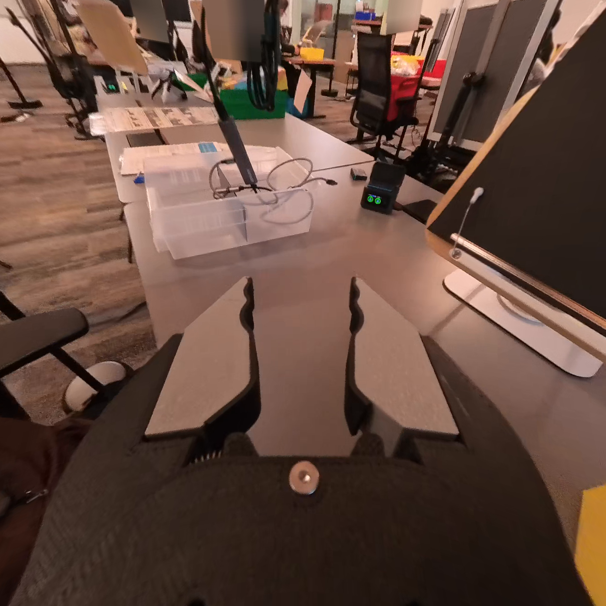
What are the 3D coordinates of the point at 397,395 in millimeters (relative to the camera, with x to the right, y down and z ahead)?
(26, 26, 70)

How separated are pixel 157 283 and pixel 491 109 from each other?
2.910ft

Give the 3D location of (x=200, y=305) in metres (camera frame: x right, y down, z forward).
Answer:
(-0.154, 0.004, 0.383)

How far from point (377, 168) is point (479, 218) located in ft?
1.066

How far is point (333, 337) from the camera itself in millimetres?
359

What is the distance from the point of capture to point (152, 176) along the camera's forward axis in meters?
0.516

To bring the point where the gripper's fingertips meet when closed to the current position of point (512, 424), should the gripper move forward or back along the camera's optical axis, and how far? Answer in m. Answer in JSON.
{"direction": "forward", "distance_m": 0.139}

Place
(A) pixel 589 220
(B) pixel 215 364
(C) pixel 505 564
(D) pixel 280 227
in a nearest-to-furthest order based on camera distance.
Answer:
(C) pixel 505 564, (B) pixel 215 364, (A) pixel 589 220, (D) pixel 280 227

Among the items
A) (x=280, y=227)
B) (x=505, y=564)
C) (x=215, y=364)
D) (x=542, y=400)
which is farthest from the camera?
(x=280, y=227)

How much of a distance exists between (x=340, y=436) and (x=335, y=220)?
445 mm

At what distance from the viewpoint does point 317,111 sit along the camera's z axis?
446.0 centimetres

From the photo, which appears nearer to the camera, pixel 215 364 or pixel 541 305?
pixel 215 364

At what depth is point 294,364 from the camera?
0.326 metres

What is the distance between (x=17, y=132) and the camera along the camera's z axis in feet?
9.755

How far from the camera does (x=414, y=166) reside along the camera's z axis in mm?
2630

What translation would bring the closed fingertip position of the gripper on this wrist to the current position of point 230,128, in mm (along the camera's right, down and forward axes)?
(-99, -227, 199)

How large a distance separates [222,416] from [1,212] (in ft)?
9.519

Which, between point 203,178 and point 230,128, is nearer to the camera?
point 230,128

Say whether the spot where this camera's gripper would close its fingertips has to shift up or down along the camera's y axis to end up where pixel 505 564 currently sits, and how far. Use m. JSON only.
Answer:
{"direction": "down", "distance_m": 0.055}

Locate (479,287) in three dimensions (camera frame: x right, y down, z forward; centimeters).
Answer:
(30.8, -2.7, 44.2)

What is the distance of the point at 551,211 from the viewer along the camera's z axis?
11.80 inches

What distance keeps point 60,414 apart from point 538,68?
2.101m

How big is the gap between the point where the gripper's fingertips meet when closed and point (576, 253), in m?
0.337

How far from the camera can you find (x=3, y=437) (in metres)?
0.282

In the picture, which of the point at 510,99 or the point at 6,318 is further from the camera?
the point at 6,318

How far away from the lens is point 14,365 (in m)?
0.371

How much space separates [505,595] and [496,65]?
3.127 feet
